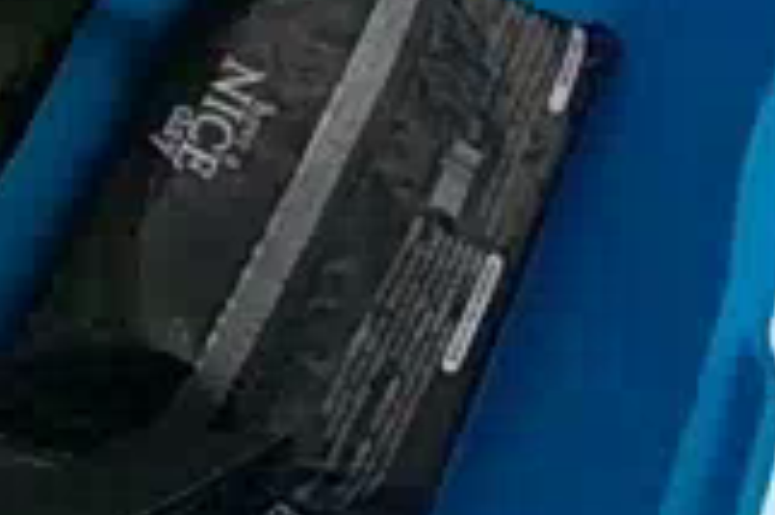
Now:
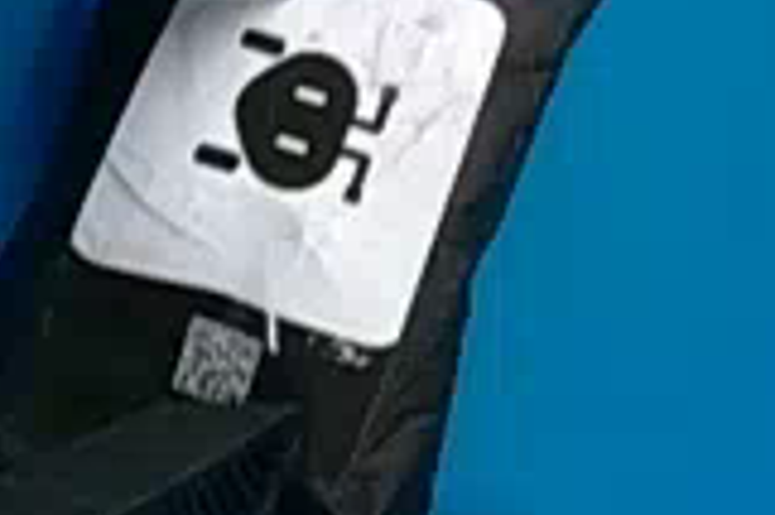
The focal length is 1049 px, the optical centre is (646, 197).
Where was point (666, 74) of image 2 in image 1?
out of view
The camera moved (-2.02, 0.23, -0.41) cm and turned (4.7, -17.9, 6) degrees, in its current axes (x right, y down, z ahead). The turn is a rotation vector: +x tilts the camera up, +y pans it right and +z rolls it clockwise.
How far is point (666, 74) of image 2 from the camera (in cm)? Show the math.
Same point in image 1: out of view, so can't triangulate
Depth ≈ 23.7 cm
